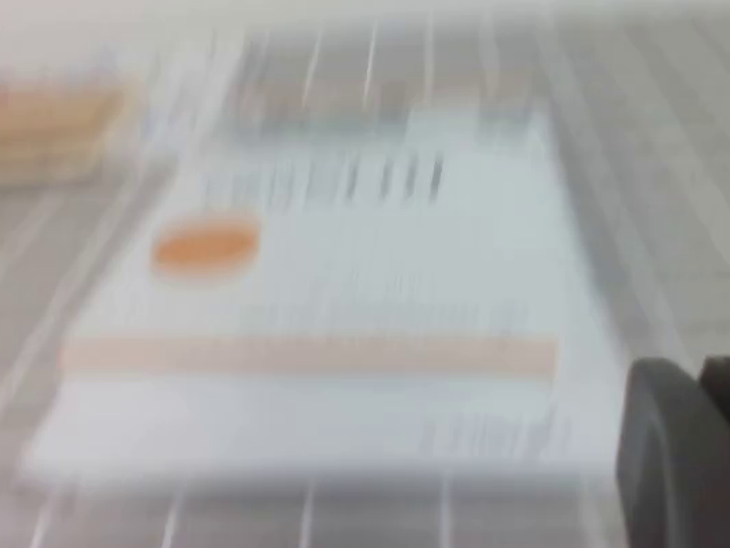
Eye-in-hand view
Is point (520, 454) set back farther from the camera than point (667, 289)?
No.
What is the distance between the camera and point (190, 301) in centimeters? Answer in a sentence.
From the lens, point (190, 301) is about 33.3 centimetres away.
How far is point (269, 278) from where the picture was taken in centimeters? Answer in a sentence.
From where the picture was taken, point (269, 278) is about 34.2 centimetres away.
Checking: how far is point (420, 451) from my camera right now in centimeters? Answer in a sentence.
Point (420, 451) lies at roughly 27.6 centimetres from the camera.
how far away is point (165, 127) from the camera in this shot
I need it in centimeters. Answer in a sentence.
The camera sees point (165, 127) at a depth of 56.5 centimetres.
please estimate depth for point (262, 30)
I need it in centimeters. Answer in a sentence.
The distance between the lens and point (262, 30) is 71.8 centimetres.
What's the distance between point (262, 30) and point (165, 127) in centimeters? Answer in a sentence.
distance from point (262, 30) to point (165, 127) is roughly 19.4 centimetres
